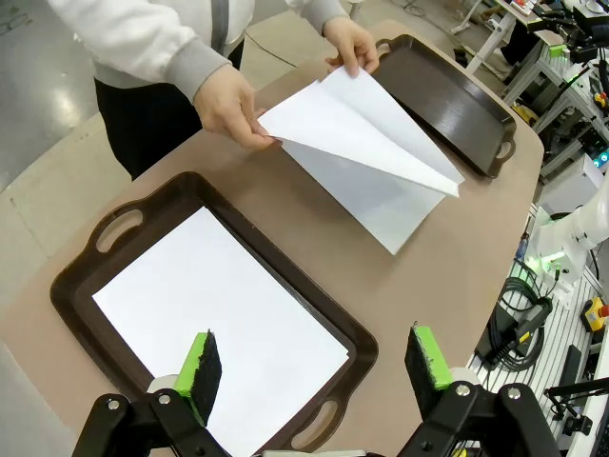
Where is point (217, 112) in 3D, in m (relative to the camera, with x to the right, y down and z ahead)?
(-0.112, -0.156, 0.383)

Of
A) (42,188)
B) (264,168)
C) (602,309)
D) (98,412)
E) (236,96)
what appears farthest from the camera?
(42,188)

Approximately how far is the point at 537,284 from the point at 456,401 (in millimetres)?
941

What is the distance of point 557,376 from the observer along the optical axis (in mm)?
735

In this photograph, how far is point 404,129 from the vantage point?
20.36 inches

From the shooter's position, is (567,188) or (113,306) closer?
(113,306)

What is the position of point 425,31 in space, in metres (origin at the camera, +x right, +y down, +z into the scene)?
(1.100, -1.994, 2.707)

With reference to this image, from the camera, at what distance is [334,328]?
18.82 inches

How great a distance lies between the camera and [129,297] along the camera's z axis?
42.1 centimetres

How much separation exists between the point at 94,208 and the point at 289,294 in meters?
1.36

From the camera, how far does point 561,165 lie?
2.09 meters

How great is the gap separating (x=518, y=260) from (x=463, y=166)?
1.131 feet

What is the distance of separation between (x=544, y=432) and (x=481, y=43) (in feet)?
13.49

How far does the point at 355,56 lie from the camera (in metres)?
0.49

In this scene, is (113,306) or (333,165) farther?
(333,165)

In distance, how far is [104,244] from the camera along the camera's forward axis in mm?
435

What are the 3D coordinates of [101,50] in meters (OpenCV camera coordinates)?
(-0.279, -0.255, 0.348)

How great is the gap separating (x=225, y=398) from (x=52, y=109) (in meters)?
2.04

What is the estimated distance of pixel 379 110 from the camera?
0.51 metres

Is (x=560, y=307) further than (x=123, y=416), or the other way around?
(x=560, y=307)

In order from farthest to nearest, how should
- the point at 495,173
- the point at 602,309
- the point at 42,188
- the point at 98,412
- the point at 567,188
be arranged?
the point at 567,188, the point at 42,188, the point at 602,309, the point at 495,173, the point at 98,412

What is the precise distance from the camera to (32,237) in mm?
1253

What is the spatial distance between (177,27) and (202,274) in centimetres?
34.3
